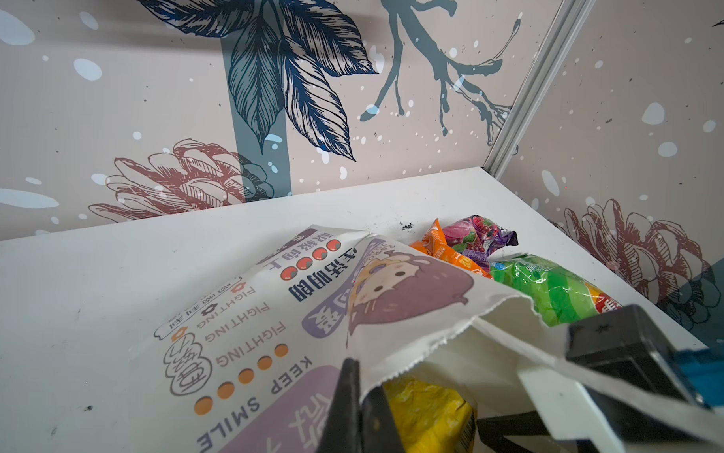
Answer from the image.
In this image, the depth of the spot at pixel (376,51) is roughly 18 inches.
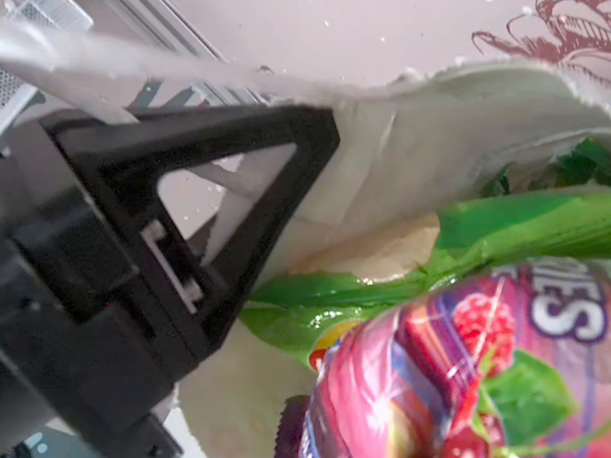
In this image, the depth of the spot at pixel (162,375) is roughly 5 inches.
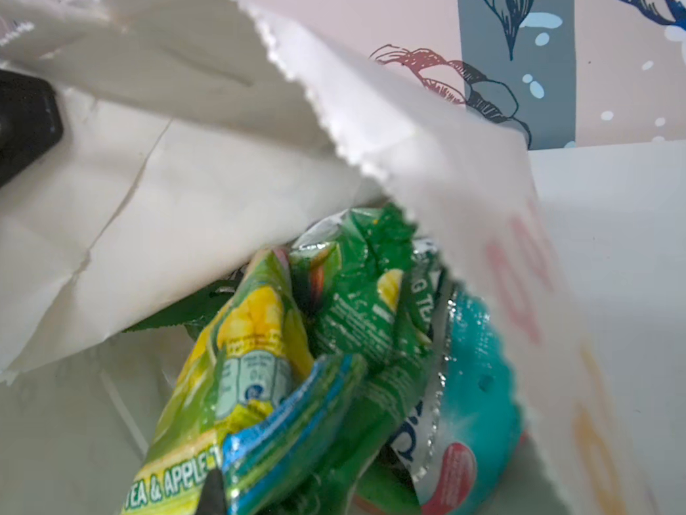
In this image, the depth of the white printed paper bag at pixel (149,177) is roughly 5 inches.
